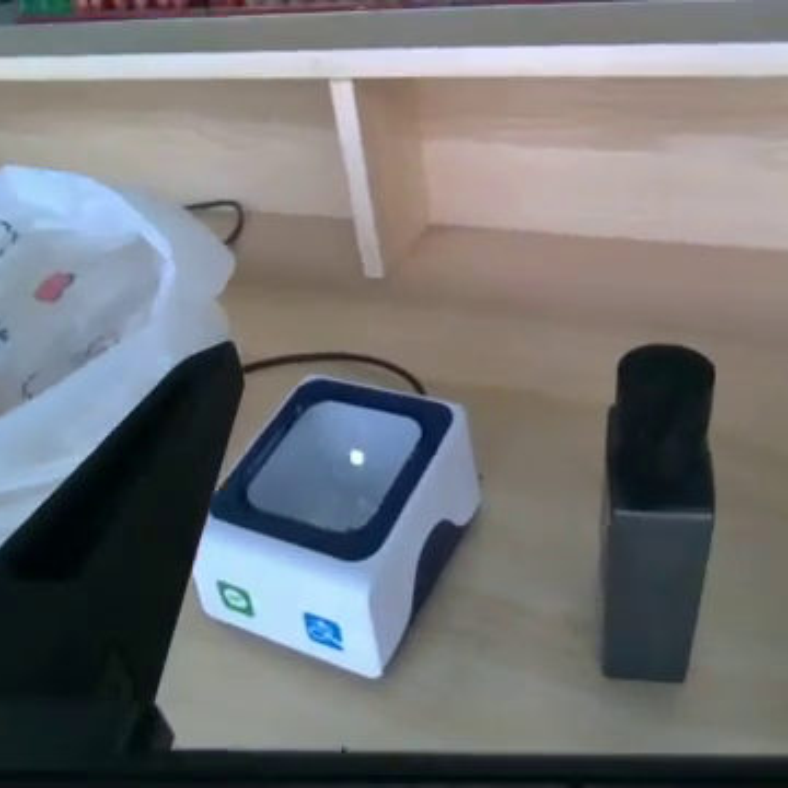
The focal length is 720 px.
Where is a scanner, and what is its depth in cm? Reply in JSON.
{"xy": [346, 522], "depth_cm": 26.5}
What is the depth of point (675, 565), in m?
0.220
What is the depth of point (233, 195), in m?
0.653
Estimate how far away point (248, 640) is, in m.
0.298
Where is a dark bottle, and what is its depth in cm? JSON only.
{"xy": [657, 574], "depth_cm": 22.3}
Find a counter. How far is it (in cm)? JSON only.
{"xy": [506, 712], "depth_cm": 26.2}
